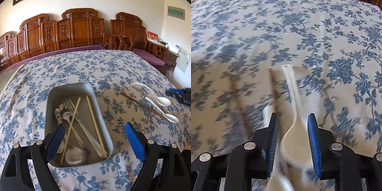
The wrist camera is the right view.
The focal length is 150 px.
The depth offset of the point at (334, 116) relative to the point at (255, 152) is 12.1 cm.
The scene depth at the point at (319, 122) is 19.5 cm.
The picture puts the point at (328, 172) at a depth of 6.7 cm.
Looking through the camera, the point at (285, 3) is about 43.0 cm away.
